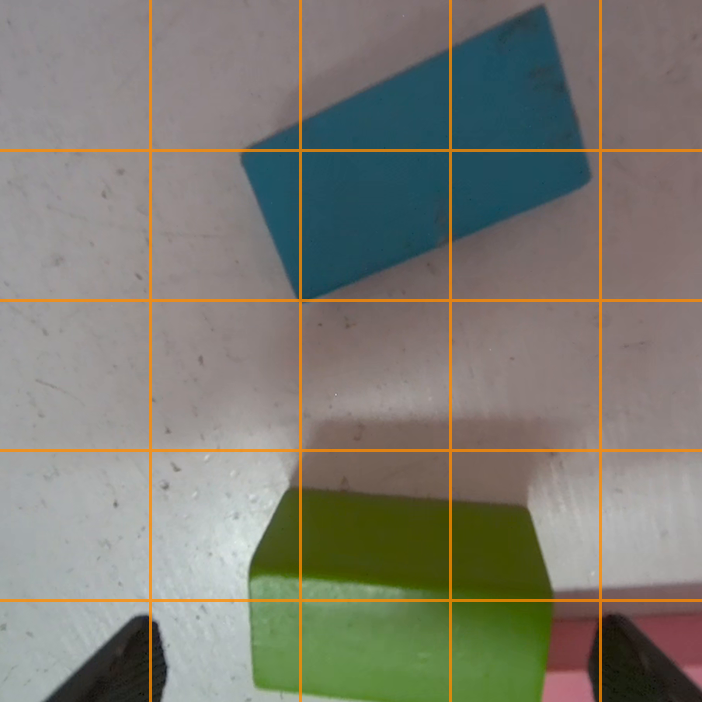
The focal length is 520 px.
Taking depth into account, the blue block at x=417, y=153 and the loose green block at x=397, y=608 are 84 millimetres apart.
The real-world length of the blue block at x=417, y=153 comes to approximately 60 millimetres.
